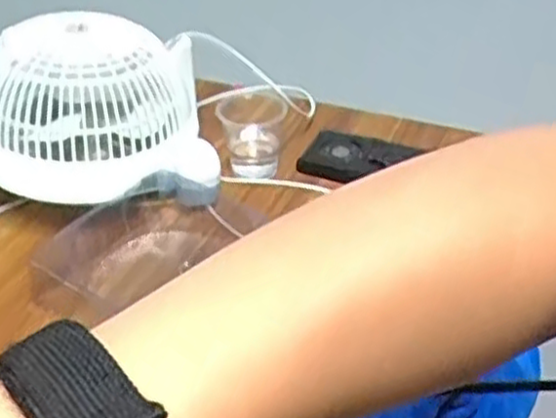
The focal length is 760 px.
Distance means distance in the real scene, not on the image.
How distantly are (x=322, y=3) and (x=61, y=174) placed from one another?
14.85 inches

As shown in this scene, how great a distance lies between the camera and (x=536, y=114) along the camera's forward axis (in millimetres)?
777

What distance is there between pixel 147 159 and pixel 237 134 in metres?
0.10

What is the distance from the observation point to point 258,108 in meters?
0.81

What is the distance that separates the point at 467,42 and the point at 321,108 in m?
0.30

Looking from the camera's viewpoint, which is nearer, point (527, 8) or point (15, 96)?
point (527, 8)

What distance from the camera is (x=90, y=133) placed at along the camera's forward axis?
71.8cm

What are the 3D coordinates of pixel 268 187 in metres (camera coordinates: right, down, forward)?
(-0.010, -0.023, 0.807)

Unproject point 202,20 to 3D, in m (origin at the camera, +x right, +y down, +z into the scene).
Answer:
(-0.114, -0.284, 1.149)

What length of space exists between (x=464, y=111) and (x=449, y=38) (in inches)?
5.74

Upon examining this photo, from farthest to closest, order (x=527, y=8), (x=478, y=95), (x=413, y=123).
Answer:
(x=413, y=123) → (x=478, y=95) → (x=527, y=8)

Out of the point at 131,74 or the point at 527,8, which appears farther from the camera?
the point at 131,74

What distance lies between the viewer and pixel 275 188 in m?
0.81

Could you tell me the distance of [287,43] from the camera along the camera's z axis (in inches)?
40.85

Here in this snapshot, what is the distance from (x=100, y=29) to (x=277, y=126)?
20.8 cm

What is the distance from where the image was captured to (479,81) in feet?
2.50

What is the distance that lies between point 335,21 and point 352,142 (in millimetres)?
175

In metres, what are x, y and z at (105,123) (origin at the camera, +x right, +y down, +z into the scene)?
(-0.164, -0.081, 0.729)

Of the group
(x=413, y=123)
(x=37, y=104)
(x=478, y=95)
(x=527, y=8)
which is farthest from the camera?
(x=413, y=123)

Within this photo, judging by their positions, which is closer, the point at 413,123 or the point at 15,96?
the point at 15,96

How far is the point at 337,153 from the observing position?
2.786 ft

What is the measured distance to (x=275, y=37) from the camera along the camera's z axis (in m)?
1.05

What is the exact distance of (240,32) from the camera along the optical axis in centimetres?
110.6
